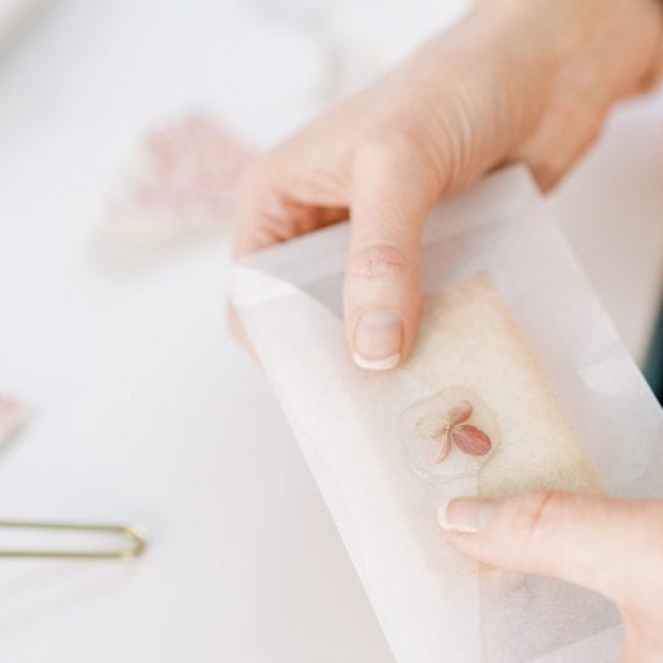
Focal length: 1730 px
From the image, the width of the pink pressed flower is estimated at 1.7 cm.
Along the camera's viewing axis, the translucent paper envelope at pixel (468, 438) is 43.7 cm out.
Along the camera's viewing axis, the pink pressed flower is 43.8 cm out.
The distance from the pink pressed flower at pixel (454, 432) to the translucent paper envelope at pixel (468, 438) is 0.4 cm.
